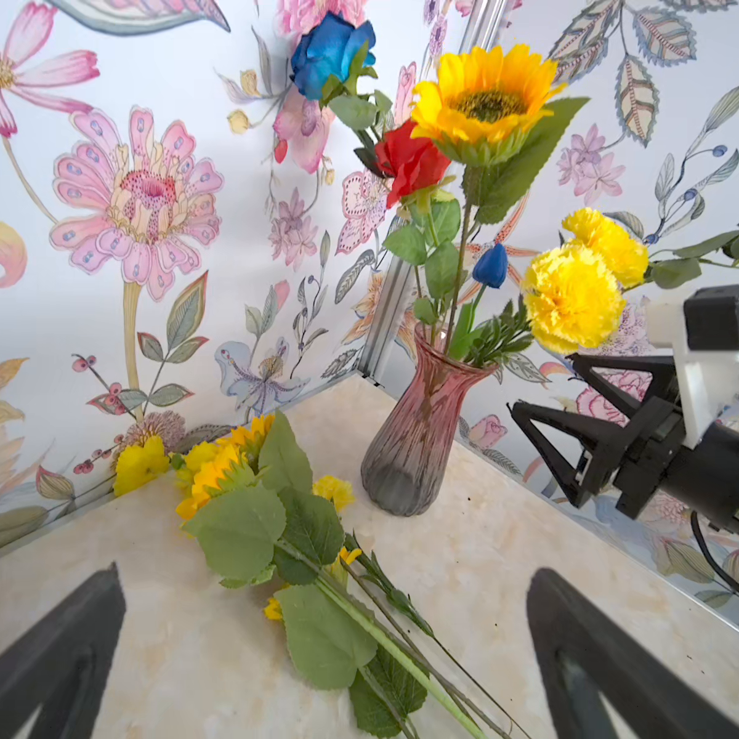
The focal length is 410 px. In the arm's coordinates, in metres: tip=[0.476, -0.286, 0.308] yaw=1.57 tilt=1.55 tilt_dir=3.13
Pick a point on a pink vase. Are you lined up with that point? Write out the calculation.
Pink vase: pixel (403, 465)
Going straight down, the gripper lands: below the image
Gap right in the image ≈ 0.151 m
Gap up in the image ≈ 0.325 m
Image right, in the arm's axes = (cos(yaw), sin(yaw)) = (cos(1.57), sin(1.57)) = (0.001, 1.000)
Image up, in the arm's axes = (-sin(yaw), cos(yaw)) = (-1.000, 0.001)
Move = gap right * image right + gap up * image up = 0.151 * (0.001, 1.000) + 0.325 * (-1.000, 0.001) = (-0.325, 0.151) m
Target = tip + move = (0.476, -0.286) + (-0.325, 0.151) = (0.151, -0.135) m
Distance to move = sqrt((-0.325)^2 + 0.151^2) = 0.358 m
Lined up (within 0.02 m)? 0.358 >= 0.02, so no
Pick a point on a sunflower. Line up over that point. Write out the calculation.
Sunflower: pixel (477, 111)
Going straight down, the gripper lands: below the image
Gap right in the image ≈ 0.069 m
Gap up in the image ≈ 0.235 m
Image right, in the arm's axes = (cos(yaw), sin(yaw)) = (cos(1.57), sin(1.57)) = (0.001, 1.000)
Image up, in the arm's axes = (-sin(yaw), cos(yaw)) = (-1.000, 0.001)
Move = gap right * image right + gap up * image up = 0.069 * (0.001, 1.000) + 0.235 * (-1.000, 0.001) = (-0.235, 0.069) m
Target = tip + move = (0.476, -0.286) + (-0.235, 0.069) = (0.241, -0.217) m
Distance to move = sqrt((-0.235)^2 + 0.069^2) = 0.245 m
Lined up before moving (within 0.02 m)? 0.245 >= 0.02, so no
